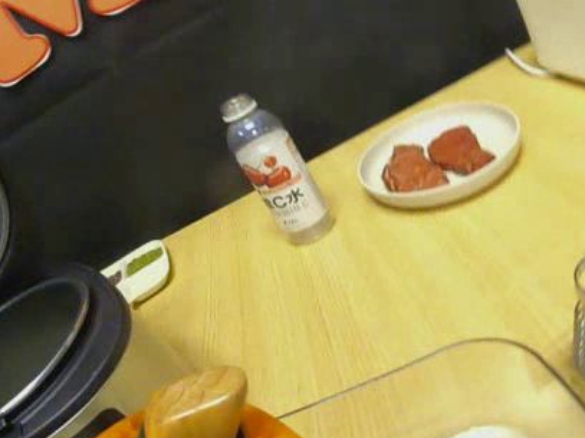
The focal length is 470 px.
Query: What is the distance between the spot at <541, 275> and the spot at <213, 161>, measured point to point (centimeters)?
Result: 56.0 cm
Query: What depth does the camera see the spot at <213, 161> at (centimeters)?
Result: 74.9 cm
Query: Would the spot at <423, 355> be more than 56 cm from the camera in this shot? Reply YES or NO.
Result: NO
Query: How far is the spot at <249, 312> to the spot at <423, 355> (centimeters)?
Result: 20.5 cm
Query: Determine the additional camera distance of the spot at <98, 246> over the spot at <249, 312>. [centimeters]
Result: 33.2 cm
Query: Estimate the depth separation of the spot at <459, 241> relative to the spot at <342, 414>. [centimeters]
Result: 12.0 cm
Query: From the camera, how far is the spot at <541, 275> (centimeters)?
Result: 32.3 cm
